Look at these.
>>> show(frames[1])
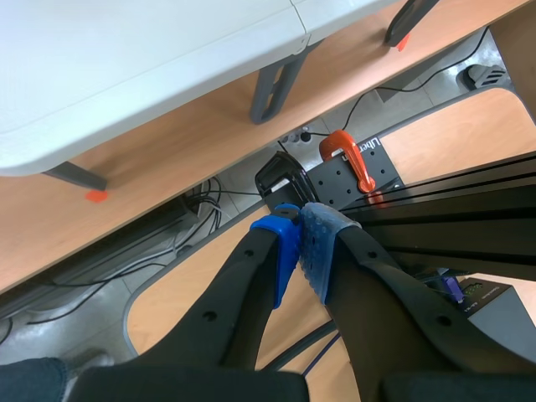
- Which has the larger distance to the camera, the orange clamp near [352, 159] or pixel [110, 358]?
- pixel [110, 358]
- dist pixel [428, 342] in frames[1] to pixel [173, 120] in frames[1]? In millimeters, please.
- ~447 mm
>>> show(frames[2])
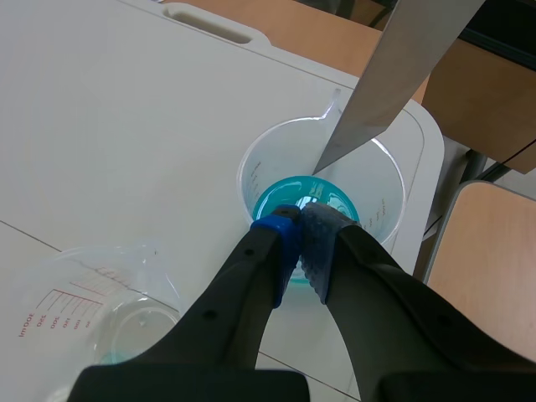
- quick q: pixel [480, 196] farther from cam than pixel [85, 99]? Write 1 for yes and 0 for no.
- 1
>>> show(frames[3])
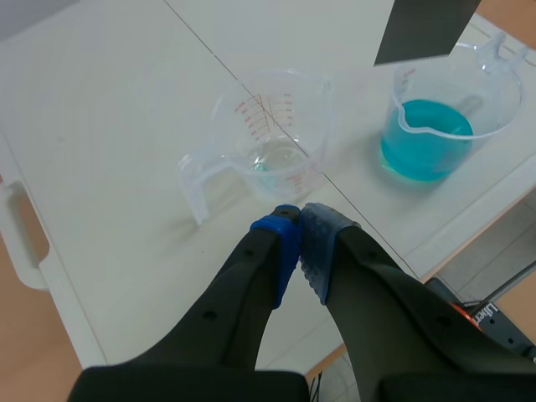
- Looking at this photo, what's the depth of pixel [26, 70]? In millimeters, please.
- ~417 mm
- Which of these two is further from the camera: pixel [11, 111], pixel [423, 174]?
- pixel [11, 111]
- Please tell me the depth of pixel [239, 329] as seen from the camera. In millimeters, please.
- ~69 mm
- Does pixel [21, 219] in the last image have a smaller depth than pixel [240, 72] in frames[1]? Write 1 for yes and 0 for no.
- 0
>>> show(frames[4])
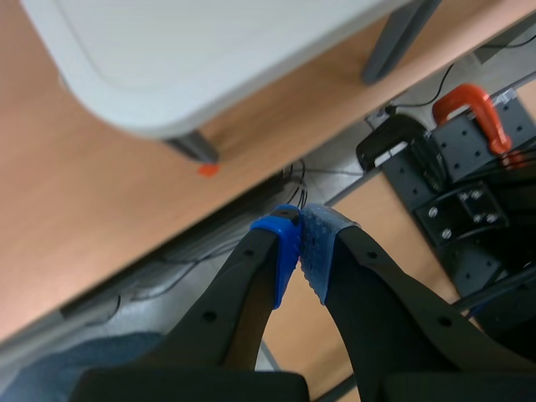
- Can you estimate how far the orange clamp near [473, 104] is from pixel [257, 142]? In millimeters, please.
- ~271 mm
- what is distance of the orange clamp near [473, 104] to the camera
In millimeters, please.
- ~398 mm
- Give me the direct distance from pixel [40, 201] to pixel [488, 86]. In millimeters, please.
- ~1344 mm
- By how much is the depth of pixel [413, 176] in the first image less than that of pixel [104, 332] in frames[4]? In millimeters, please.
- 737 mm
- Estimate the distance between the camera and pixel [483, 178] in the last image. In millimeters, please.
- ~348 mm
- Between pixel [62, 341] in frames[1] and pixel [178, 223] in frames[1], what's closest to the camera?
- pixel [178, 223] in frames[1]
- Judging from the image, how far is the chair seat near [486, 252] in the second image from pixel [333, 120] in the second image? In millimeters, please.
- ~420 mm
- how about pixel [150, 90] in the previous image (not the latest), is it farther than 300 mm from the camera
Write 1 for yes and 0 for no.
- 1
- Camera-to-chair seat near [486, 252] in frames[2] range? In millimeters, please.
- ~492 mm
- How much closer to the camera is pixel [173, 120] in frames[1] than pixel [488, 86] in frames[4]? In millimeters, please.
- 685 mm
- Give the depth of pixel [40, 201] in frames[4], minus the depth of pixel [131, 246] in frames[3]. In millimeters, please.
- 137 mm
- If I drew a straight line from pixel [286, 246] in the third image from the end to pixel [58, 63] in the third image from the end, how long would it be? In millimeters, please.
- ~337 mm
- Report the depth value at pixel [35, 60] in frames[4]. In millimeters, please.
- ~459 mm
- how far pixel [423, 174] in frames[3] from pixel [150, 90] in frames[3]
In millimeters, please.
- ~310 mm
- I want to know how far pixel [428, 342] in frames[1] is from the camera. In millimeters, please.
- ~62 mm
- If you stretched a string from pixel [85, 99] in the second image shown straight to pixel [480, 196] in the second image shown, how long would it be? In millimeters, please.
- ~566 mm
